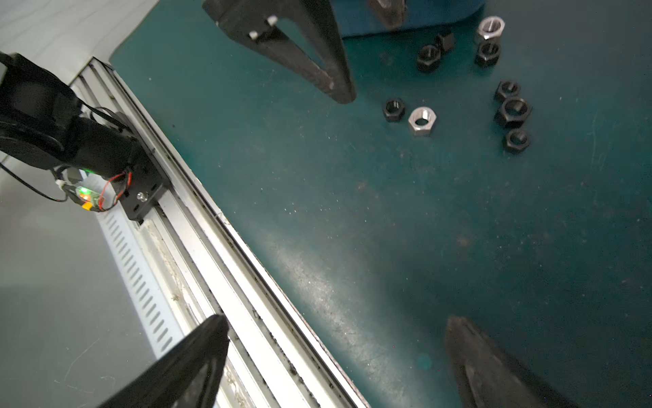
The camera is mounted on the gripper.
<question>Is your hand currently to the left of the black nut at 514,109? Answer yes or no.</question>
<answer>Yes</answer>
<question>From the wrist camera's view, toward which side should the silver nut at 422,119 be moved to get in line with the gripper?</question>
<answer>Left</answer>
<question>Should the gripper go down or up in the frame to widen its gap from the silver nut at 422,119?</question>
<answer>Down</answer>
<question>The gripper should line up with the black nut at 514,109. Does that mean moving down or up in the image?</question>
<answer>Up</answer>
